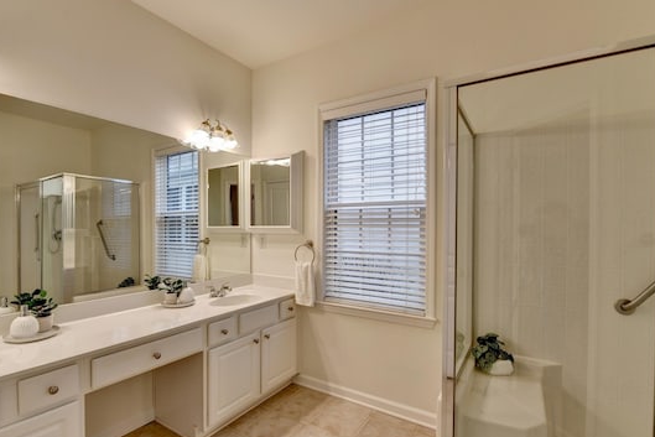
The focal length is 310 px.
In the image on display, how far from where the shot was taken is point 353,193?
240 centimetres

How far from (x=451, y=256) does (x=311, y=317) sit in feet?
4.94

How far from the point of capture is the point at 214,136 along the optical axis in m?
2.50

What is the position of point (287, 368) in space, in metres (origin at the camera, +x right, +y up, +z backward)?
(-0.32, -1.22, -2.47)

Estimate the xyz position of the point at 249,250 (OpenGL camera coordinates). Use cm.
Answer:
(-72, -31, -288)

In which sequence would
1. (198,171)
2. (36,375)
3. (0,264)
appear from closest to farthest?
(36,375)
(0,264)
(198,171)

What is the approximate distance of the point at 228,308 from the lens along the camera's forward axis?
6.77 feet

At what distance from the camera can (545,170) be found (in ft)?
5.80

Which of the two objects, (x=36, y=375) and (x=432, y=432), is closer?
(x=36, y=375)

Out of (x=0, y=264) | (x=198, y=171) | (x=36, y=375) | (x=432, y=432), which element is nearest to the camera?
(x=36, y=375)

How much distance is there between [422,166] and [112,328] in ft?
6.78

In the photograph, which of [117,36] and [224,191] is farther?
[224,191]

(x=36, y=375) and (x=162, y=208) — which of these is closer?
(x=36, y=375)

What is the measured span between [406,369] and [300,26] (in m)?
2.57

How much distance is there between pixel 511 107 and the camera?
1.69 metres

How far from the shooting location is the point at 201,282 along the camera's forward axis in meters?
2.46

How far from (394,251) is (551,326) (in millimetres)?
1000

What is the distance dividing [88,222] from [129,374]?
0.92 meters

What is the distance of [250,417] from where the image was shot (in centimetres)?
211

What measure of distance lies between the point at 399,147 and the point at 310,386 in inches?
79.8

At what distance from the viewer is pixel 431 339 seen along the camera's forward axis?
6.72ft

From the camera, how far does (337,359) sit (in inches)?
95.3

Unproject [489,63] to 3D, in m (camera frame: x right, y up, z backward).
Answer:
(0.99, 0.93, -1.95)
